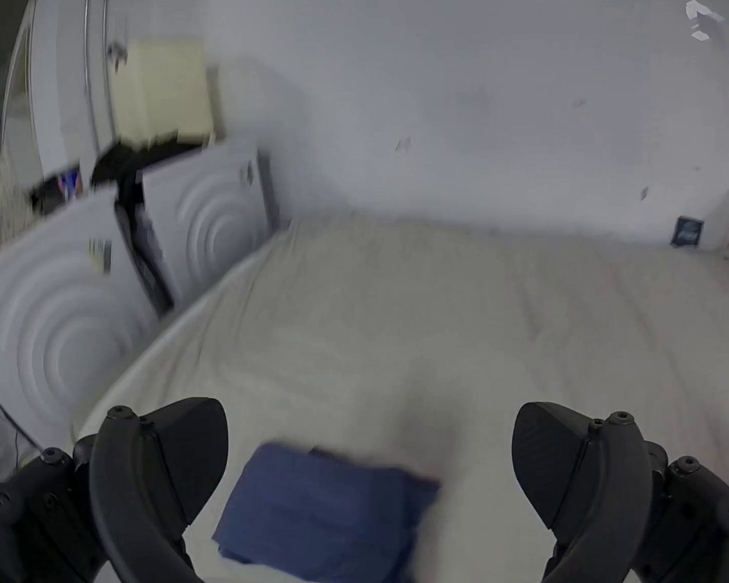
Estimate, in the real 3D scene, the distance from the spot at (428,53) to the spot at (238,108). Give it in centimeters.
90.3 cm
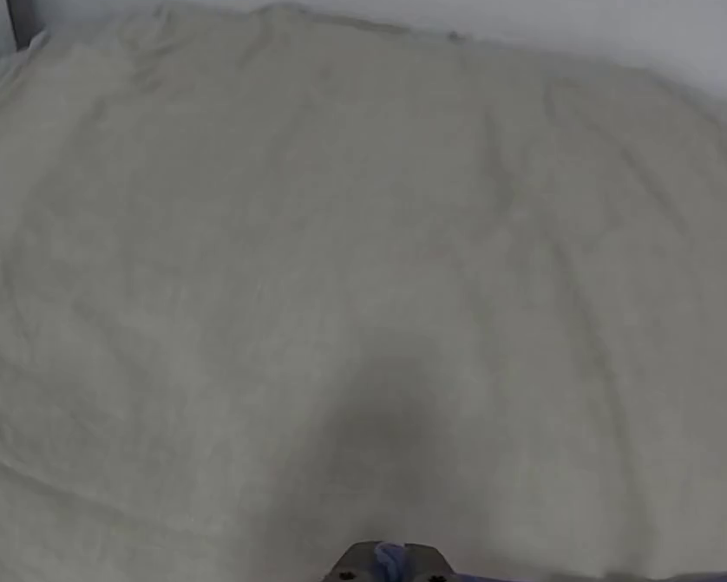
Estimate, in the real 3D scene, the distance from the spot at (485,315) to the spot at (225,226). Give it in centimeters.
16.7 cm
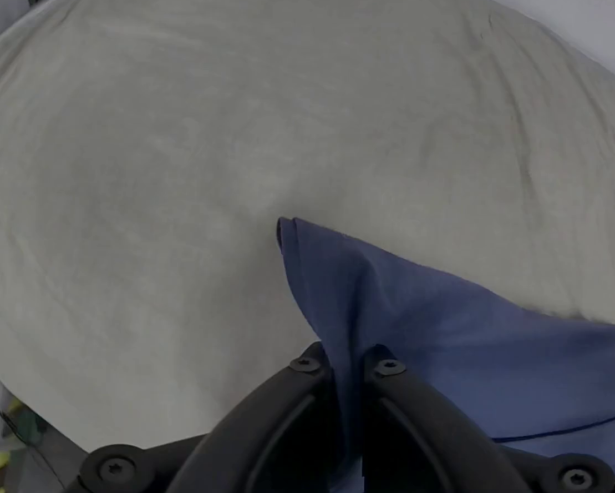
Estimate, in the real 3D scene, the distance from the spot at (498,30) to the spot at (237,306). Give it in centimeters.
70.6 cm
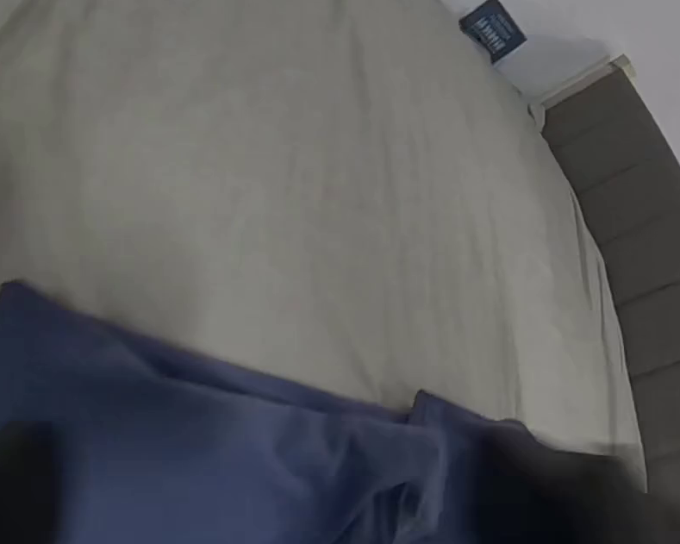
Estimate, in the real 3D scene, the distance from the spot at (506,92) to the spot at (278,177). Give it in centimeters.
98.6 cm
